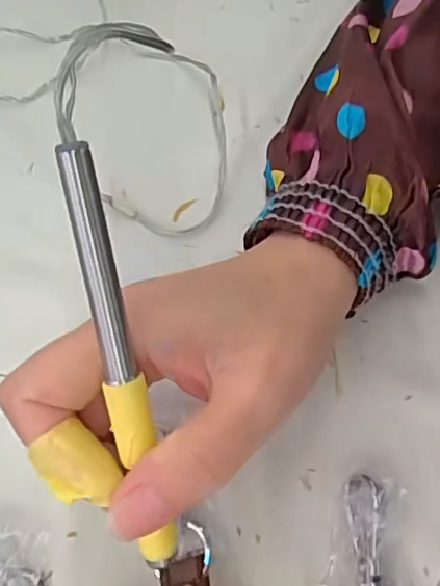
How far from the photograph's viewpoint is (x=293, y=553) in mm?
236

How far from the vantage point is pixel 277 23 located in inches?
13.41

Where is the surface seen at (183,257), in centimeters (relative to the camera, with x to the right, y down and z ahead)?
(-1.6, -1.9, 29.2)

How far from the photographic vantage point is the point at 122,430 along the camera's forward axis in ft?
0.576

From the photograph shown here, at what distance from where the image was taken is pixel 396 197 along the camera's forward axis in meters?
0.219

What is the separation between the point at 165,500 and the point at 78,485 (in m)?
0.024

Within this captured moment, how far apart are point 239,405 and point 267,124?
18.3 cm

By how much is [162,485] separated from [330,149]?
5.34 inches

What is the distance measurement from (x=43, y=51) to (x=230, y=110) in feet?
0.406

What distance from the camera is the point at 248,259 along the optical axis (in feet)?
0.693

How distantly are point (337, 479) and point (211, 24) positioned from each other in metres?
0.261

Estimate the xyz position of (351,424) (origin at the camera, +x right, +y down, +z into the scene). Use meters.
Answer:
(0.054, 0.052, 0.248)

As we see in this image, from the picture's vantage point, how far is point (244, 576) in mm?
236

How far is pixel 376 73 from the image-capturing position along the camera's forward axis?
0.227 m

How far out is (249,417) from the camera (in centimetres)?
17.5

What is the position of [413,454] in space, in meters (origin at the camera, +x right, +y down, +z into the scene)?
(0.077, 0.063, 0.239)

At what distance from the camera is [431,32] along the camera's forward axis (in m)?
0.236
